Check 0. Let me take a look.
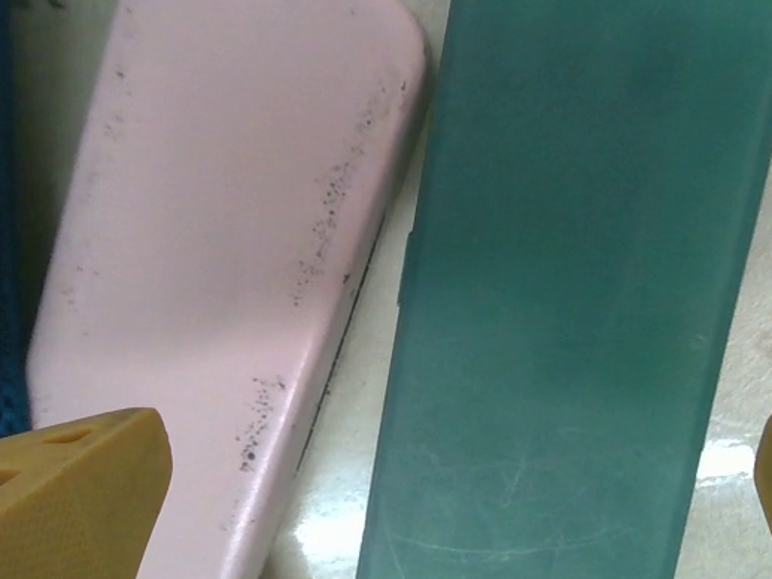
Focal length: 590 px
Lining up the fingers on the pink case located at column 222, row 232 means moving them 52 mm to the left and 15 mm up.
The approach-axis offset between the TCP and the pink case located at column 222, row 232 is 43 mm.
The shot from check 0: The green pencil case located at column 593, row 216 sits 52 mm from the gripper's fingertips.
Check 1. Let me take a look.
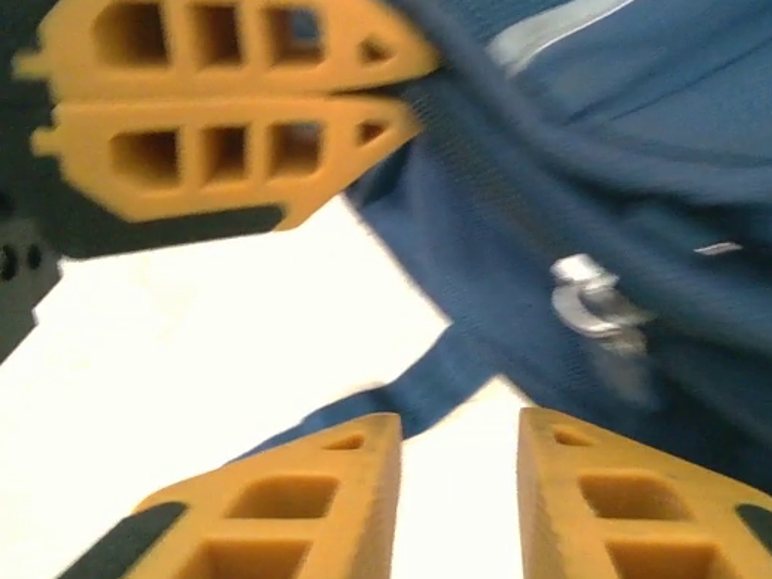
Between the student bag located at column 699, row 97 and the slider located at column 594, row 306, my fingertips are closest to the slider.
